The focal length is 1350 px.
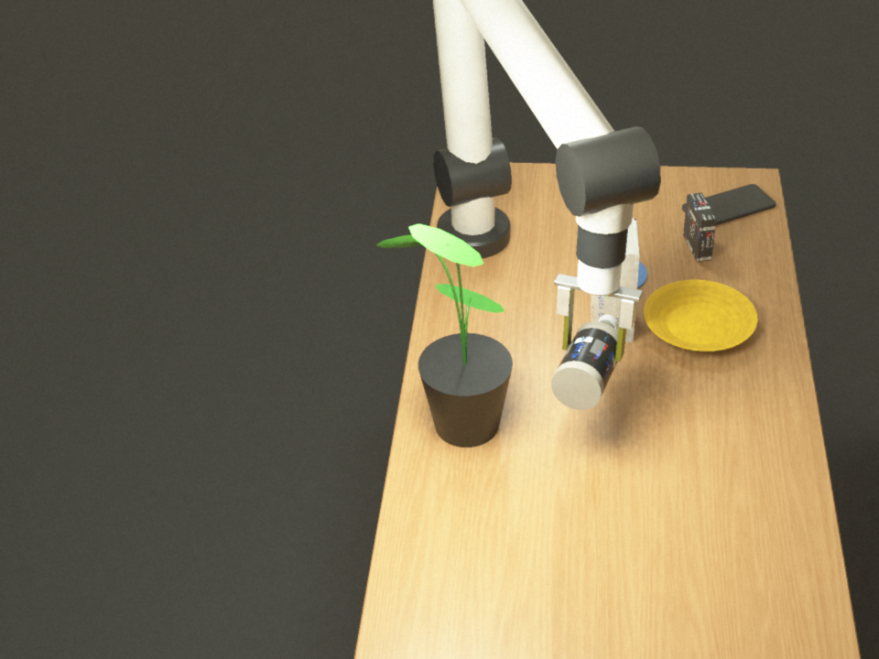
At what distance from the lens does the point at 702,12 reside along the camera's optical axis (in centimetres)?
434.3

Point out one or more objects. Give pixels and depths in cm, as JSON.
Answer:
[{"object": "bottle", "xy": [587, 364], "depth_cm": 180.6}, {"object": "plate", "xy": [700, 315], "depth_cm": 213.1}]

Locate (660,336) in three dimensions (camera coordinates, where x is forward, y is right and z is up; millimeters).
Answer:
(2066, 338, -10)

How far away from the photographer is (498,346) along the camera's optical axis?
6.282 feet

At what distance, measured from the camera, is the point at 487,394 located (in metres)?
1.848

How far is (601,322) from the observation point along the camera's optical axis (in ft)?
6.186

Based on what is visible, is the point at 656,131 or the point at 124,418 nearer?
the point at 124,418

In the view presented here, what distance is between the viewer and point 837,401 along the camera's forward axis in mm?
2946

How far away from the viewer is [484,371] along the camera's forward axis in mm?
1876

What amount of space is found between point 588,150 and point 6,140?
266.5cm

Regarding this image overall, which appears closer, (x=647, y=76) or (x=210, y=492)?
(x=210, y=492)

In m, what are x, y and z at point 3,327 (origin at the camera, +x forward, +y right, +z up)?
(3.245, -1.048, 0.005)

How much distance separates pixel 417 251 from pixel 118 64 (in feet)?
4.561

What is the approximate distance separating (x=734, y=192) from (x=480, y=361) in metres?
0.730

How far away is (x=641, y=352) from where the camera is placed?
2074mm

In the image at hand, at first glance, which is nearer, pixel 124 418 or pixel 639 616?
pixel 639 616

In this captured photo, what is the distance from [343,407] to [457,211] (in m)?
0.860

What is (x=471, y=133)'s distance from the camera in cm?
215.3
